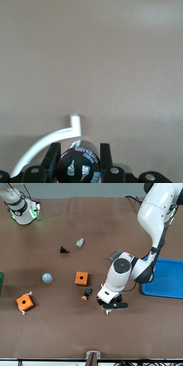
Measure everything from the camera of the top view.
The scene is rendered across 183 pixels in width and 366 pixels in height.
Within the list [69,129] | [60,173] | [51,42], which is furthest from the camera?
[51,42]

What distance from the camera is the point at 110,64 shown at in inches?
11.40

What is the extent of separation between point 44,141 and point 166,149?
6.58 inches

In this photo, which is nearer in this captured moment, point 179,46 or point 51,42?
point 51,42

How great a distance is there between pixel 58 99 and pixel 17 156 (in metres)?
0.090

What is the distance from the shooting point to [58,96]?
27.5 cm

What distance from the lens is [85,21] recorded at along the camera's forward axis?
293mm

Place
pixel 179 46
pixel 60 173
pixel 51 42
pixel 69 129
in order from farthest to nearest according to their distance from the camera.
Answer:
pixel 179 46, pixel 51 42, pixel 69 129, pixel 60 173

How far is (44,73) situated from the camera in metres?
0.277

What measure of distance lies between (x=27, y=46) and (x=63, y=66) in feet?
0.185

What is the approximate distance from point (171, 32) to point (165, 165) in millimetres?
196

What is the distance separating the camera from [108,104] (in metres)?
0.282

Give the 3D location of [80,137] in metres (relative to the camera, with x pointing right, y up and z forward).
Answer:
(-0.015, -0.061, 0.273)

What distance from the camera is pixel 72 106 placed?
0.276 m

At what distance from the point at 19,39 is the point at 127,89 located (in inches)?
6.54

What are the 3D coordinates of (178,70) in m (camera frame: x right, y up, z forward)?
(0.130, 0.032, 0.301)

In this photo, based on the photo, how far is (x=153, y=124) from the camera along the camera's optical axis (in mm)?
287

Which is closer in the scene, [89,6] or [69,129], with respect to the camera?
[69,129]

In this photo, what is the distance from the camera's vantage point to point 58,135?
0.246 meters

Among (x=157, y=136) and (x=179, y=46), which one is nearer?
(x=157, y=136)

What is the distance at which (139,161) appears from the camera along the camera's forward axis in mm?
278

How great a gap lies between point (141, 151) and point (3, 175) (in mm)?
208

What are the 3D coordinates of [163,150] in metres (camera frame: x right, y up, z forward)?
(0.101, -0.082, 0.284)
